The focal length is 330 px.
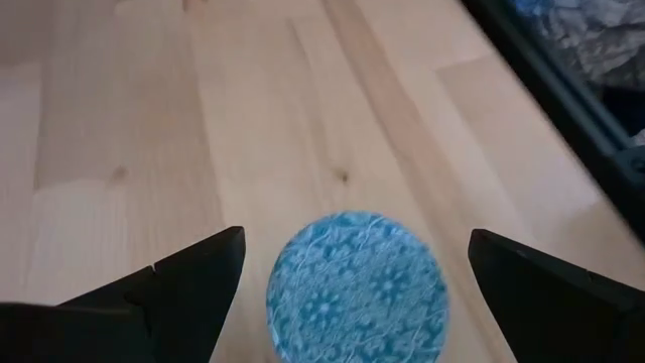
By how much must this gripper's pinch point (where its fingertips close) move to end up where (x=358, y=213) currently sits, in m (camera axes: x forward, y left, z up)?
(0.012, -0.002, 0.009)

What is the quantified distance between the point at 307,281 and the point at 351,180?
72mm

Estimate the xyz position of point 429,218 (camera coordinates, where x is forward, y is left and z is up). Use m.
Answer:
(0.162, -0.052, -0.017)

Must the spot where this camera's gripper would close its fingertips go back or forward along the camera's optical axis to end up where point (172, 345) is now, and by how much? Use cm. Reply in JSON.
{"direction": "back", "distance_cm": 4.2}

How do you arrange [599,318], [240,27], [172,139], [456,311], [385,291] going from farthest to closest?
[240,27] > [172,139] > [456,311] > [385,291] > [599,318]

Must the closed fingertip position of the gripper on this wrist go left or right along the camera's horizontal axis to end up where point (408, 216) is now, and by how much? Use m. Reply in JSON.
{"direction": "right", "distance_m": 0.031}

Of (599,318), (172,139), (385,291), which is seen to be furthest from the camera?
(172,139)

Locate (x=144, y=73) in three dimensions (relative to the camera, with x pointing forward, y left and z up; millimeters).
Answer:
(207, 115, 71)

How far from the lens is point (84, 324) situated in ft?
0.150

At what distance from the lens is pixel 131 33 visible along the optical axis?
22.2 cm

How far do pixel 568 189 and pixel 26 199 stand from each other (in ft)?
0.933

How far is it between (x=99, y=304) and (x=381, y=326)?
0.080 meters

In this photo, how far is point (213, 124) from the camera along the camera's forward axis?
7.41 inches

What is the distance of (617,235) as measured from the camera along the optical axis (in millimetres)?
157

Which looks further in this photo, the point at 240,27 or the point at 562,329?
the point at 240,27

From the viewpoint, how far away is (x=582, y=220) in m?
0.160

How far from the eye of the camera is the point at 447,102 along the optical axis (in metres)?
0.192

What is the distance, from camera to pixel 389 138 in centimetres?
18.2

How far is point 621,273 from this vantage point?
0.149 metres

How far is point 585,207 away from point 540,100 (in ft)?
0.227

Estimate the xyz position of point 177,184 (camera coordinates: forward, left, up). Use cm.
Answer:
(17.3, 7.8, 0.0)

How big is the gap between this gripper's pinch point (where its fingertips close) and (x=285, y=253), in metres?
0.026

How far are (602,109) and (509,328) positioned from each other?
0.165 meters

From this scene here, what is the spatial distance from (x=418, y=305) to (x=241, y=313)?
0.080m

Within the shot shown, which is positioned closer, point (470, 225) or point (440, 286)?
point (440, 286)

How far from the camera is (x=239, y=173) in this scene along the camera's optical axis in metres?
0.174
